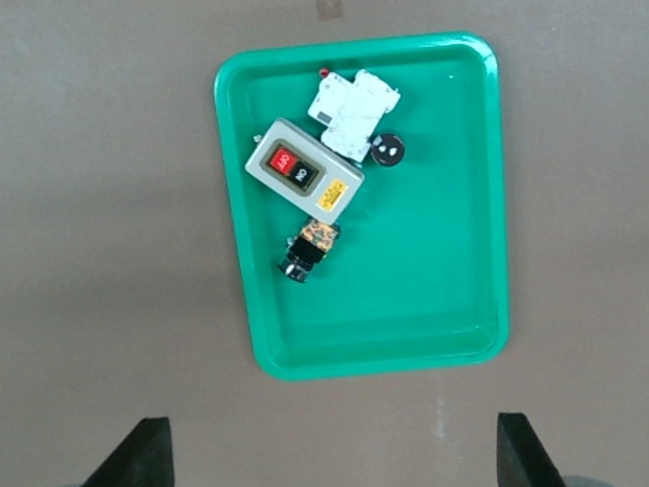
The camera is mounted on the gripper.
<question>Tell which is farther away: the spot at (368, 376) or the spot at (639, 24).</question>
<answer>The spot at (368, 376) sits farther back.</answer>
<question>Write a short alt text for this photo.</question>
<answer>Electrical switch parts clustered in the upper left of a green tray, seen from above.</answer>
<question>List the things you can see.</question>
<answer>Green tray, grey switch box, white electrical part, small black round part, black and copper-coloured switch part, gripper fingers</answer>
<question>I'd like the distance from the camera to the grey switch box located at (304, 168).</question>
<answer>The grey switch box located at (304, 168) sits about 500 mm away.</answer>
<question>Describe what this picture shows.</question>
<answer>A top-down view of a green tray on a brownish-grey surface, holding a grey switch box with red and black buttons and a few other small electrical parts, with two dark gripper fingers at the bottom edge.</answer>
